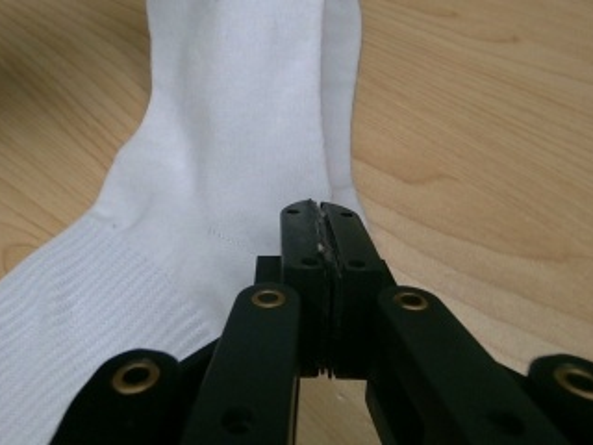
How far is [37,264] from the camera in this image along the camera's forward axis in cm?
13.9

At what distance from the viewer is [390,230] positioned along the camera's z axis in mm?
144

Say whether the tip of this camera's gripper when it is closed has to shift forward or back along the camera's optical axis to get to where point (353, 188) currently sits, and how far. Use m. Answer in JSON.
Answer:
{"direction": "forward", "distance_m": 0.040}

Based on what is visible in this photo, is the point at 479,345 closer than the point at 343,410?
Yes

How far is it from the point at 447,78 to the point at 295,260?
0.144 meters

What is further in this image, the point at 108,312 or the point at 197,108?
the point at 197,108

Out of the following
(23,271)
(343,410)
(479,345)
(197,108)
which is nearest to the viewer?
(479,345)

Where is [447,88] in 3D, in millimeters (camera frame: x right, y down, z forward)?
(67, -60, 182)

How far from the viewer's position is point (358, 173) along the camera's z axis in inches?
6.21

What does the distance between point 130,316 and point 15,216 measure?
6.7cm

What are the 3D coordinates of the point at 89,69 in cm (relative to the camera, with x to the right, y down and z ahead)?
(-10.2, -7.5, 19.4)

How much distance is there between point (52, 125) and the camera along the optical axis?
17.5 centimetres

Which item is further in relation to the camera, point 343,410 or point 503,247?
point 503,247

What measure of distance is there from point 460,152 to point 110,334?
14.4 cm

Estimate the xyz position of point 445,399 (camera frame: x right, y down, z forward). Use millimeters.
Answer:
(19, 22, 51)

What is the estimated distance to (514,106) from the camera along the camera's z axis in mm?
175

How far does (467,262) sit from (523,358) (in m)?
0.033

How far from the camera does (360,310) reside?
0.256ft

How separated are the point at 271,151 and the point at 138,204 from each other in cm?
5.5

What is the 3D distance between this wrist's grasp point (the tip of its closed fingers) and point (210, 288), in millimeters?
33

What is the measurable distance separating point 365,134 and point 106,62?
13.4 cm

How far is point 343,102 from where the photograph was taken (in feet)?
0.574

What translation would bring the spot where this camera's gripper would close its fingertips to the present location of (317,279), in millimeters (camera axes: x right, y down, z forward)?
(-1, 5, -33)

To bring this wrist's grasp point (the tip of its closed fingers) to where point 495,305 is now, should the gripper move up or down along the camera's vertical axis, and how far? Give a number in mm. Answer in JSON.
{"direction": "down", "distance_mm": 20}

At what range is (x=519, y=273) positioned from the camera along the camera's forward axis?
5.33 inches

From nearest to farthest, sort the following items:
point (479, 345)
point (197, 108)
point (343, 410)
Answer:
point (479, 345) → point (343, 410) → point (197, 108)

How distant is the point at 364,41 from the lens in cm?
20.0
